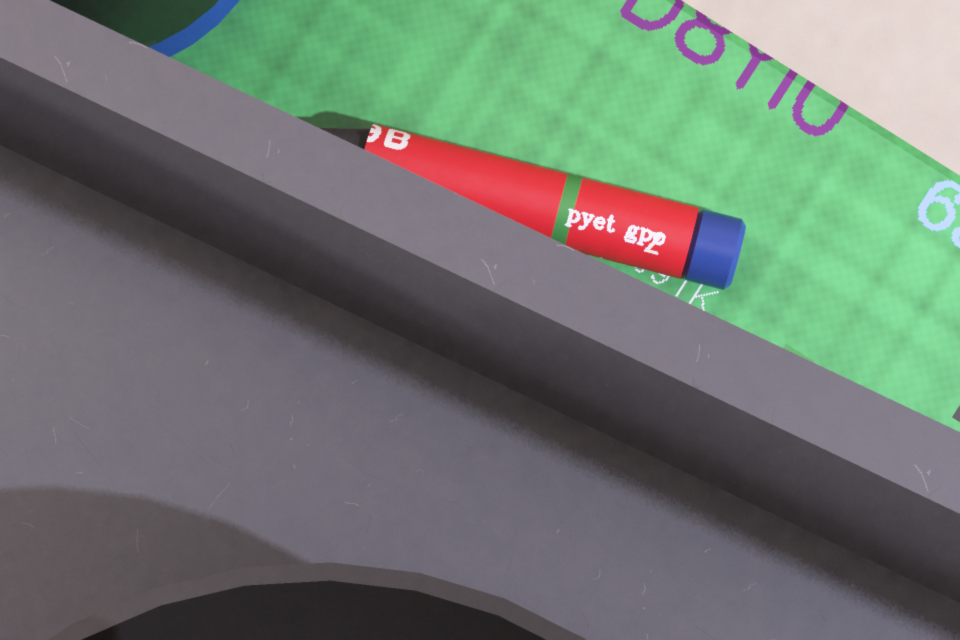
distance from the marker @ 573,207 to the spot at 276,610 = 9.4 cm
d(the spot at 122,571, the spot at 307,73) = 9.7 cm
the marker @ 573,207 range from camera = 62.1 cm
range to the spot at 307,73 = 63.7 cm
depth at the spot at 122,571 = 62.3 cm
depth to the spot at 528,479 = 62.5 cm
